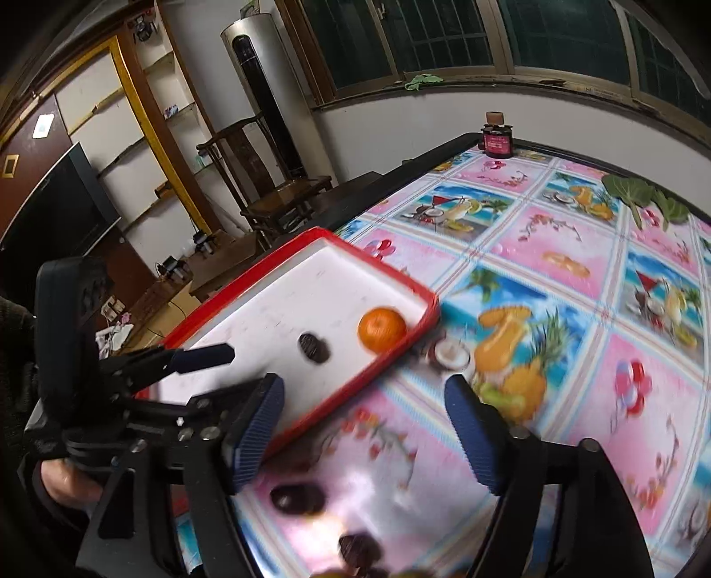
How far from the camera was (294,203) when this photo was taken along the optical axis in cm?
134.0

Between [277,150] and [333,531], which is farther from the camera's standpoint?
[277,150]

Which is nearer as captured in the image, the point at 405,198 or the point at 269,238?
the point at 405,198

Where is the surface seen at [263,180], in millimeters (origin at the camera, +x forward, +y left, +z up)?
(1461, 602, 762)

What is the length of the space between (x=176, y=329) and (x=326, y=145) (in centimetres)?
197.4

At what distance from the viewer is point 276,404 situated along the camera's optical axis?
10.5 cm

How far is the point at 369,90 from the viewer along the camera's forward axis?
1331 millimetres

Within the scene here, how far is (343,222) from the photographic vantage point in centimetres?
37.7

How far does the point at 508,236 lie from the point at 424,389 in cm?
19.4

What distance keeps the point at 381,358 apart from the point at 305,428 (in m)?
0.071

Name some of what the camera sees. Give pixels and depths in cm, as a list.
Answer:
- red label [497, 139]: 38.2 cm
- dark wrinkled date [313, 347]: 21.4 cm
- orange mandarin [381, 330]: 19.1 cm

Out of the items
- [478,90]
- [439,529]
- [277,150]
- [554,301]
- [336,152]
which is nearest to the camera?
[439,529]

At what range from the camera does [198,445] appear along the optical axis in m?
0.065

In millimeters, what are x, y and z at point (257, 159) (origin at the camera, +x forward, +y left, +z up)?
(1381, 627, 878)

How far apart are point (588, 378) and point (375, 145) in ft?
5.758

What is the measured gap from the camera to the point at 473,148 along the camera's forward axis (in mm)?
467

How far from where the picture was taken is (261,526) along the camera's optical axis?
0.452 ft

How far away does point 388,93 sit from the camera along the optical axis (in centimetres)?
118.0
